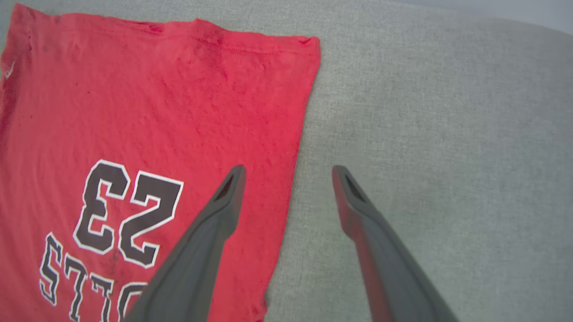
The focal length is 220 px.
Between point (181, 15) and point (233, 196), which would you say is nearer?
point (233, 196)

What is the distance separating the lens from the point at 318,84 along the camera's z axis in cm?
20.3

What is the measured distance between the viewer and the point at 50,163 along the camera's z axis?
20.2cm

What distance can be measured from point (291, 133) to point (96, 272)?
0.731 ft

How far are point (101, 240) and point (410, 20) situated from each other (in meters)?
0.366

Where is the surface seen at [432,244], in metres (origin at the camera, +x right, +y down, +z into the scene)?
(0.131, 0.077, 0.190)

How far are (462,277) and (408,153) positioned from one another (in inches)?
4.83

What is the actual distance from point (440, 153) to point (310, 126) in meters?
0.121

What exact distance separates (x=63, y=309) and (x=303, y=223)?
0.815 ft

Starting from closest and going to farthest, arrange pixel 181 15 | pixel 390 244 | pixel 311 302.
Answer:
1. pixel 390 244
2. pixel 311 302
3. pixel 181 15

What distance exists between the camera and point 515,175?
0.195 metres

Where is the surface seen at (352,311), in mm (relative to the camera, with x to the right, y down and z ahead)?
(60, 135, 188)

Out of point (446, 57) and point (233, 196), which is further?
point (446, 57)

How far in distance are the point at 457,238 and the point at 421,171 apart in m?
0.068

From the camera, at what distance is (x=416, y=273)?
61 millimetres

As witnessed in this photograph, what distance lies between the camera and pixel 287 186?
19.3cm

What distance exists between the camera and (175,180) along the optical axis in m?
0.196

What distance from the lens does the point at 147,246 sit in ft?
0.633

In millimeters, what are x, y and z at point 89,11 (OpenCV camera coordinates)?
(-211, -159, 222)

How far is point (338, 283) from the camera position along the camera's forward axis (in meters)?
0.188

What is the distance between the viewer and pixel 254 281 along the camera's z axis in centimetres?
19.0

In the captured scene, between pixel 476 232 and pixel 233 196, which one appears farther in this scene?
pixel 476 232

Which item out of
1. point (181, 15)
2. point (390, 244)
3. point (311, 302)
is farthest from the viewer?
point (181, 15)
